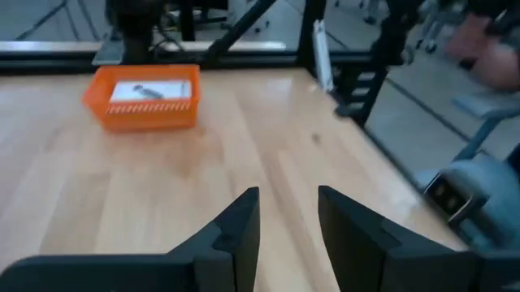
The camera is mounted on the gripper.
What's the actual width across the orange tray?
A. 22 cm
B. 15 cm
Answer: B
